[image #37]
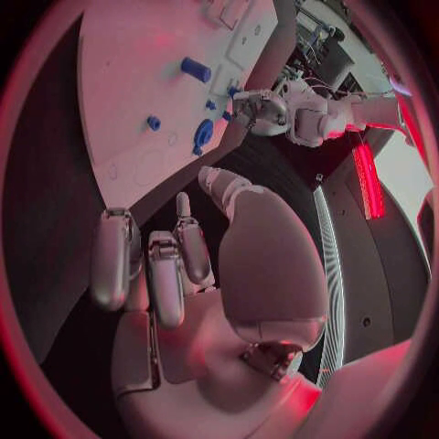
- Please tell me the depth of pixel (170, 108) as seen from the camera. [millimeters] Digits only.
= 143
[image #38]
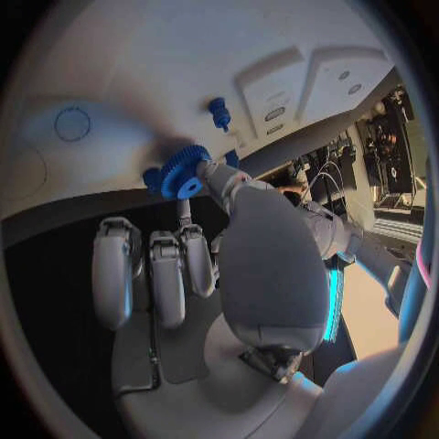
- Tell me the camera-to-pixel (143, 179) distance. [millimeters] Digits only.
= 127
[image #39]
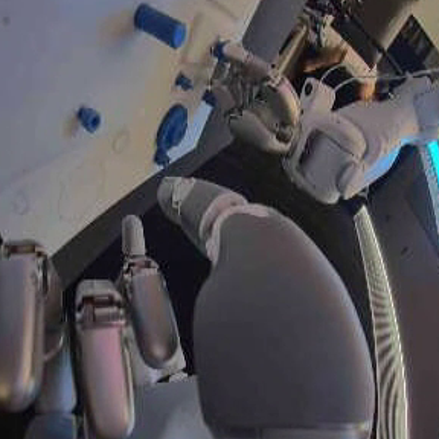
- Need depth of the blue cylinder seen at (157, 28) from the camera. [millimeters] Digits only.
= 117
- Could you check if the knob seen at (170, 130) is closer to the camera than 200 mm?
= No.
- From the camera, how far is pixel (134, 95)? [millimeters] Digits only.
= 178
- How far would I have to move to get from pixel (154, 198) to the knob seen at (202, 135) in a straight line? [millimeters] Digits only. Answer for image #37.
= 166
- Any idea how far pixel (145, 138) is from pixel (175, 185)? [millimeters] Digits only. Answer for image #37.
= 200
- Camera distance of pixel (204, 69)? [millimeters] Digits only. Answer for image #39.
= 281
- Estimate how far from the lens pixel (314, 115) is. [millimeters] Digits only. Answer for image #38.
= 126
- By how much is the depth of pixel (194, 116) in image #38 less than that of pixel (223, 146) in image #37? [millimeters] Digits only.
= 420
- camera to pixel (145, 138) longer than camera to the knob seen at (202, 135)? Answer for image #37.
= No.
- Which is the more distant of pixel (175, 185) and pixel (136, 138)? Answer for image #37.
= pixel (175, 185)
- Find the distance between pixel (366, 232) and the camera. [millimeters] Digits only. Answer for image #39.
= 2302
